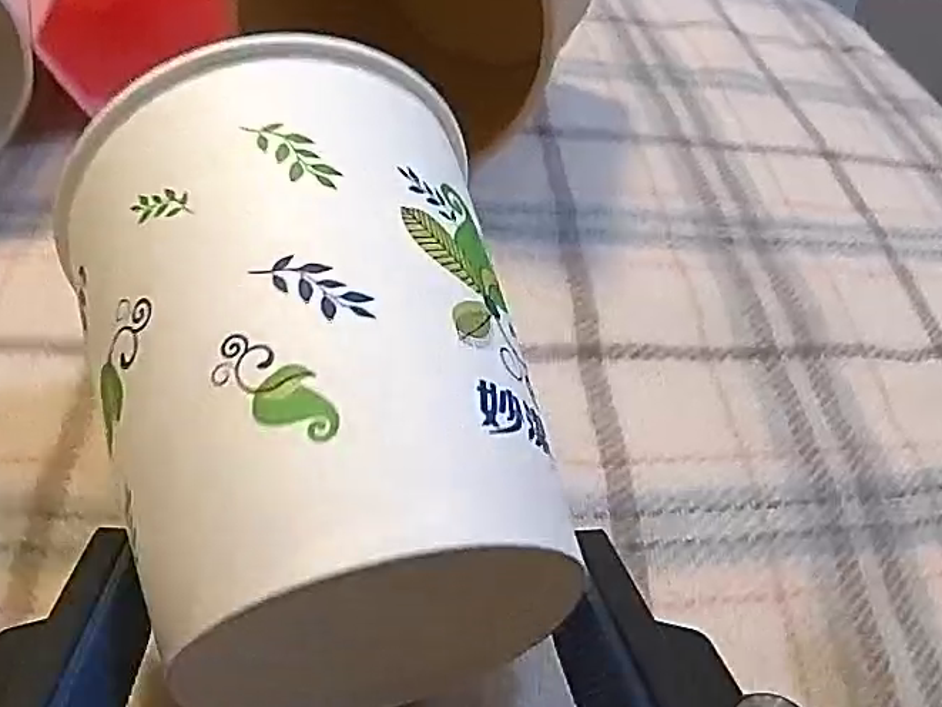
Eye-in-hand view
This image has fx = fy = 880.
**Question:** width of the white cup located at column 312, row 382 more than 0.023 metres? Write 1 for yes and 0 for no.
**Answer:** 1

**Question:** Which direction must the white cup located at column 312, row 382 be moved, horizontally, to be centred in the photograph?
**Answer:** right

